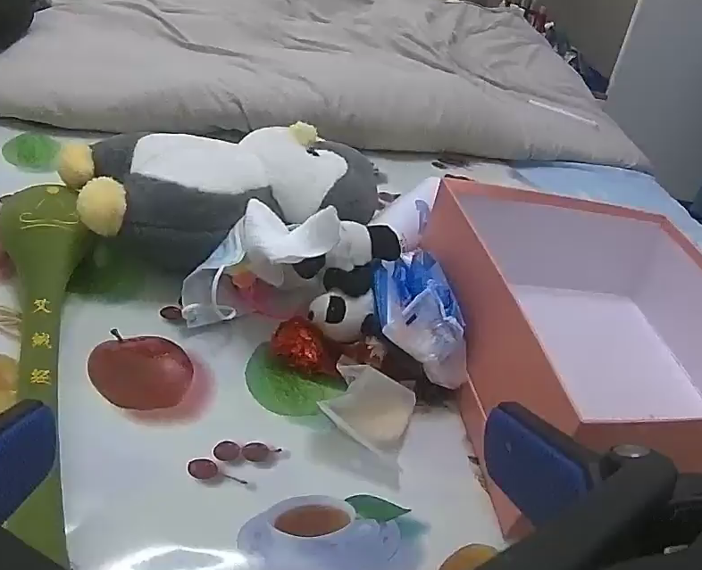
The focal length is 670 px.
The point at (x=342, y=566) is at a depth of 16.3 inches.
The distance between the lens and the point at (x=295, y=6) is 49.3 inches.
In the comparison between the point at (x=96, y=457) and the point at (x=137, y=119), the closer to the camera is the point at (x=96, y=457).
